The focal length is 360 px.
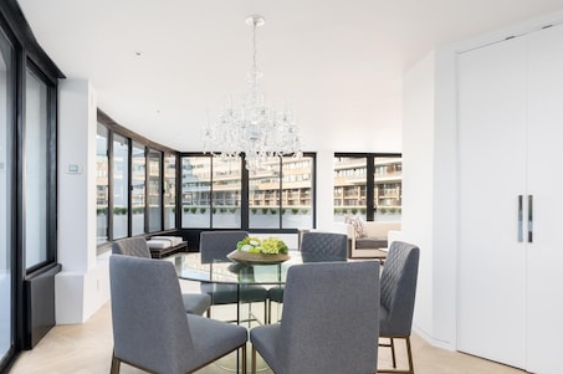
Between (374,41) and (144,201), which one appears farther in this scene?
(144,201)

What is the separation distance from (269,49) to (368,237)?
5301mm

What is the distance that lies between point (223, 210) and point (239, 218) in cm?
43

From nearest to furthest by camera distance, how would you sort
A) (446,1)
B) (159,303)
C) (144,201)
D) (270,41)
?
(159,303)
(446,1)
(270,41)
(144,201)

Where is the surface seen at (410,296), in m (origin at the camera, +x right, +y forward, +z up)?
(0.77, 2.20, -0.66)

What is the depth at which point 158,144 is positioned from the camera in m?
7.40

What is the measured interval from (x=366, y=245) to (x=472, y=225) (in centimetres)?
437

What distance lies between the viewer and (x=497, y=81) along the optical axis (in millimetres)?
2871

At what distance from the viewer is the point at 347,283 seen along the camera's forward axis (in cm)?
161

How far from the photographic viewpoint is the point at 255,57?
318 cm

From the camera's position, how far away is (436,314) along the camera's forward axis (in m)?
3.04

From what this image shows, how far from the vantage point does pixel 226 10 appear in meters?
2.42

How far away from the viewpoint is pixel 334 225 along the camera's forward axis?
773 centimetres

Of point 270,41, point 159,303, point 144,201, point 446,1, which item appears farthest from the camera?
point 144,201

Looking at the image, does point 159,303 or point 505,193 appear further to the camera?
point 505,193

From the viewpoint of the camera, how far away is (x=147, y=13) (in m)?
2.42

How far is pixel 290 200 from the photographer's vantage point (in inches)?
345

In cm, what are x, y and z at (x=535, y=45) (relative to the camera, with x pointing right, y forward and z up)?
(179, 273, 99)

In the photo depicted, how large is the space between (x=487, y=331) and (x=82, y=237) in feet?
12.0

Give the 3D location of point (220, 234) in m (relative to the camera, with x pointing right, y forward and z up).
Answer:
(-0.59, 3.45, -0.46)

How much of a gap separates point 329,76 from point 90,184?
2.64 metres

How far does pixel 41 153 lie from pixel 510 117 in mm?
3960

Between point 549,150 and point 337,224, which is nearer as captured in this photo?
point 549,150
